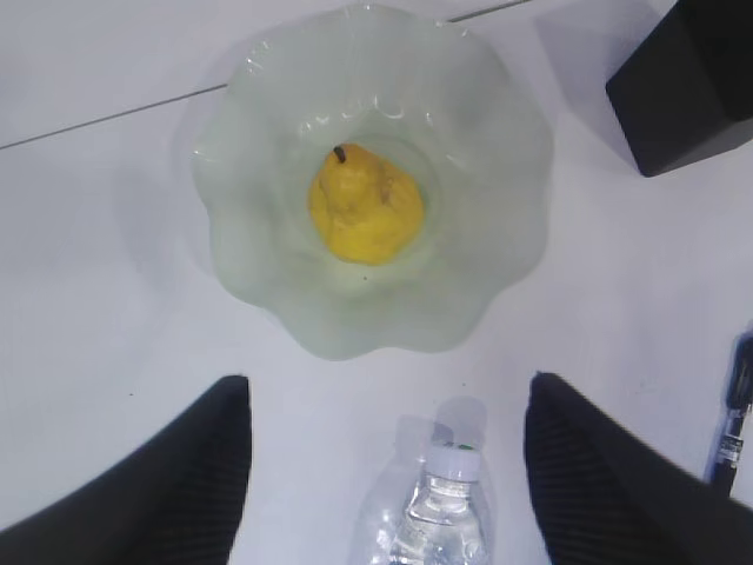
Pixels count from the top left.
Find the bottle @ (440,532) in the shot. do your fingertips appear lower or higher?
The fingertips are higher in the shot.
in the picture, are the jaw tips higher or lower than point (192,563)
The jaw tips are higher in the picture.
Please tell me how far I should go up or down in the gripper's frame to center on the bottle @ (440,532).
Should be 21.7 cm down.
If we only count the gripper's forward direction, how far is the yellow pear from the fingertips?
Roughly 21.5 cm ahead of the tips.
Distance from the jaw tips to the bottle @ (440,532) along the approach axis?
Approximately 18.1 cm.
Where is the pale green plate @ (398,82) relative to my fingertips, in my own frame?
1.0 cm to the right, 4.6 cm up and 30.6 cm forward.
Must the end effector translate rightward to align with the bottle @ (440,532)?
Yes.
